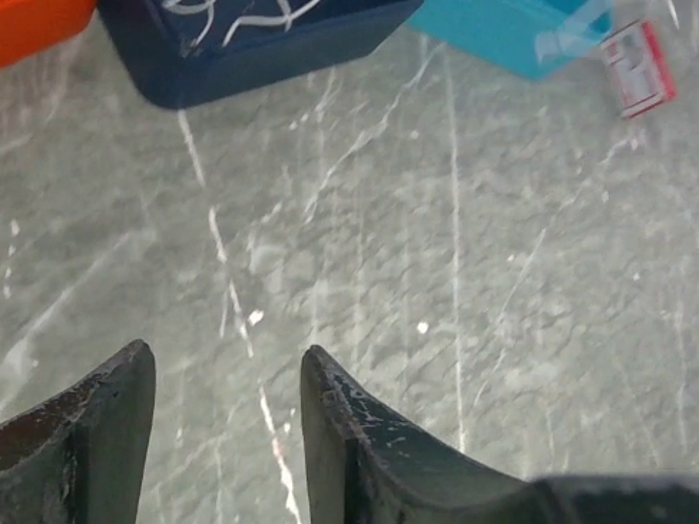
Give me the depth of point (145, 332).
=> roughly 291 millimetres
Give me the depth of point (294, 234).
=> roughly 354 millimetres
Give me the depth of point (522, 116).
=> roughly 495 millimetres
Give me the depth of point (172, 312).
=> roughly 301 millimetres
Give me the depth of point (227, 20).
=> roughly 362 millimetres
